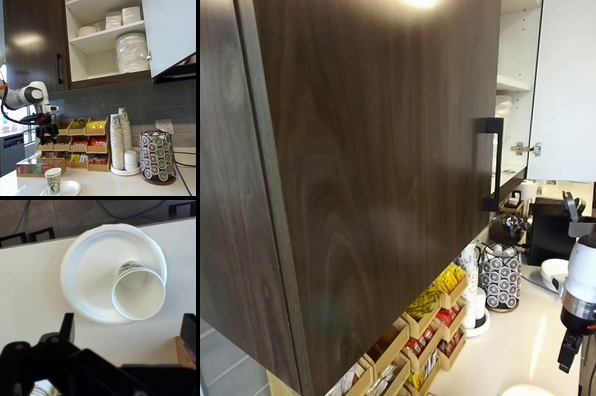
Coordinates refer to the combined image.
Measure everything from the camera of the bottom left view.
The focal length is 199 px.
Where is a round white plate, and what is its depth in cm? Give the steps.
Position in the image: (91, 270)
Edge pixels: (77, 310), (145, 234)
Apparent size = √((145 - 77)² + (310 - 234)²) = 102 px
True size ≈ 22.0 cm
Depth = focal length · true size / apparent size = 199 · 22.0 / 102 = 42.9 cm
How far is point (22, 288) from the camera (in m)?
0.480
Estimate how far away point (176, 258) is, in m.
0.415
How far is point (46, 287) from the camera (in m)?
0.473
